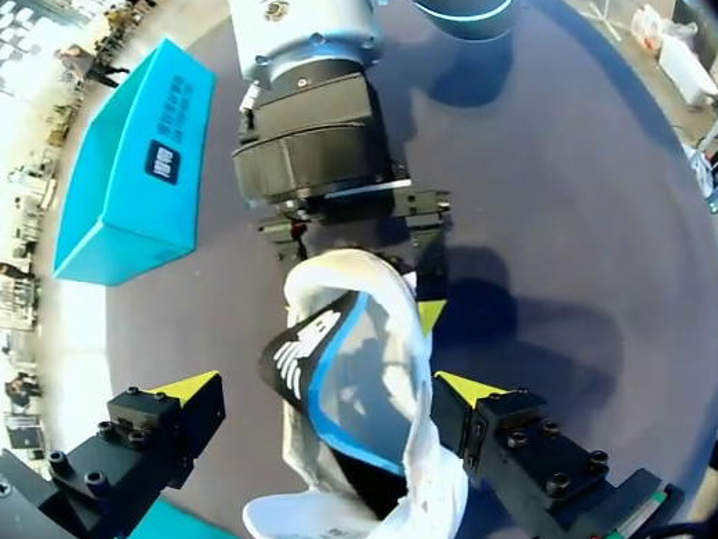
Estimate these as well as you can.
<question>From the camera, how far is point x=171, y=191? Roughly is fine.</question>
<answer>The depth is 31 cm.</answer>
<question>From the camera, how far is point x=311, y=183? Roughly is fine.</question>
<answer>The depth is 11 cm.</answer>
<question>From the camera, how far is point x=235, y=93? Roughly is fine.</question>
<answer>The depth is 38 cm.</answer>
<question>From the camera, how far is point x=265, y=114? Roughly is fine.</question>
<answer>The depth is 15 cm.</answer>
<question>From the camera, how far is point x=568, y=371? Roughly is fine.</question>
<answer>The depth is 19 cm.</answer>
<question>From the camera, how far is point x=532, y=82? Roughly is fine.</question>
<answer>The depth is 23 cm.</answer>
